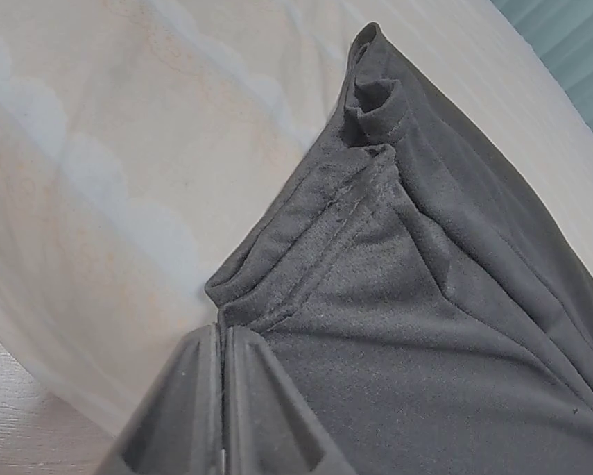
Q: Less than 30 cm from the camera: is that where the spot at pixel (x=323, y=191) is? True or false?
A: true
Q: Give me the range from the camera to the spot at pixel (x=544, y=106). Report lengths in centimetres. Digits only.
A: 58.8
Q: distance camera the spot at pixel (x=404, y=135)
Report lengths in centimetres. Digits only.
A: 17.1
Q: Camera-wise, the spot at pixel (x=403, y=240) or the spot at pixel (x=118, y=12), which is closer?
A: spot at pixel (x=118, y=12)
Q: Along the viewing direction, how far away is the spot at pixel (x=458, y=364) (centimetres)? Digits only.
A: 16.0
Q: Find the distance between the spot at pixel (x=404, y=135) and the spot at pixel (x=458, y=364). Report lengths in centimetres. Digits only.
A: 10.8
